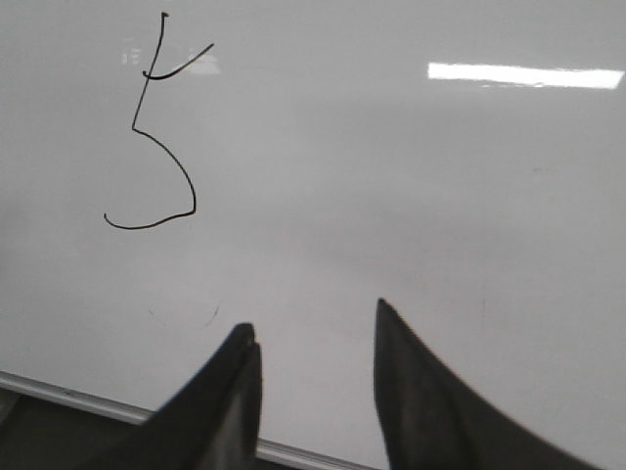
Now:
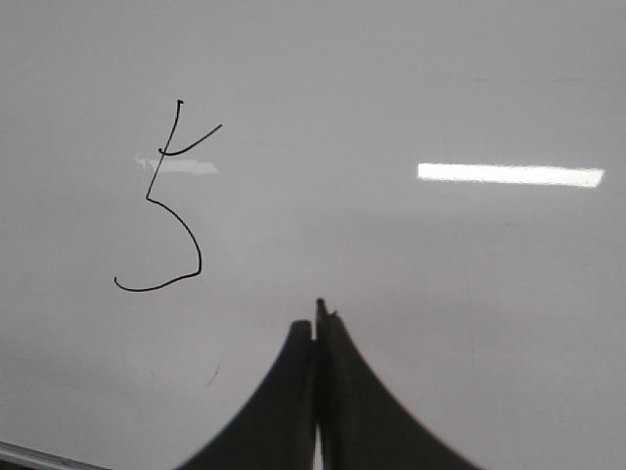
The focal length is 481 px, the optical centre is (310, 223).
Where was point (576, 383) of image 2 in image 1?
[593, 337]
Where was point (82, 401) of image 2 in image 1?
[80, 336]
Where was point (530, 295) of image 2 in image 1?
[553, 246]
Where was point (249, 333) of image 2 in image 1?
[249, 275]
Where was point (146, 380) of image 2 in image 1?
[143, 318]
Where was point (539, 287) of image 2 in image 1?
[564, 238]
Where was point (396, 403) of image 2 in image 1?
on the gripper
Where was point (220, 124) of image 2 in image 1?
[212, 43]
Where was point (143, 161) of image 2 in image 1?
[126, 86]
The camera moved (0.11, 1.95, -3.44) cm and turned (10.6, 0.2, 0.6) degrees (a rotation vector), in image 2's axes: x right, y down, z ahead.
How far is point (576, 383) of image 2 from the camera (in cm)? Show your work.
Match in image 1: (593, 337)
Lens distortion: small
Corrected for the turn = (593, 337) rotated by (-10.6, -0.2, -0.6) degrees = (610, 433)
Parallax in y = 433 - 383 = 50 px
Pixels from centre = 433 - 223 = 210 px
Depth = (focal length * move down - pixels from centre * move ahead) / parallax = (481 * 1.95 - 210 * (-3.44)) / 50 = (937.95 - (-722.4)) / 50 = 1660.35 / 50 = 33.2 cm
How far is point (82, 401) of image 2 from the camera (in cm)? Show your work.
Match in image 1: (80, 336)
Lens distortion: small
Corrected for the turn = (80, 336) rotated by (-10.6, -0.2, -0.6) degrees = (65, 438)
Parallax in y = 438 - 401 = 37 px
Pixels from centre = 438 - 223 = 215 px
Depth = (focal length * move down - pixels from centre * move ahead) / parallax = (481 * 1.95 - 215 * (-3.44)) / 37 = (937.95 - (-739.6)) / 37 = 1677.55 / 37 = 45.3 cm
